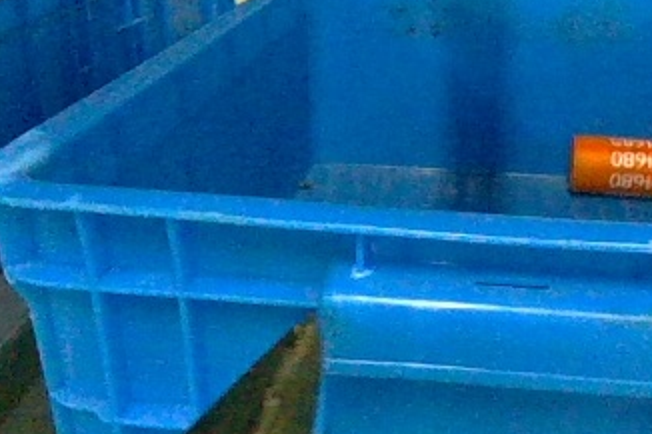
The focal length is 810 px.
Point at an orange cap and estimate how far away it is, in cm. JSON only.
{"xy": [609, 167], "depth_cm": 60.0}
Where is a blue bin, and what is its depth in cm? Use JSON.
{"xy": [177, 219], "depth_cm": 21.9}
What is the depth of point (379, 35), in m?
0.619
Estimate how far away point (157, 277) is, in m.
0.231
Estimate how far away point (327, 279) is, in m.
0.222
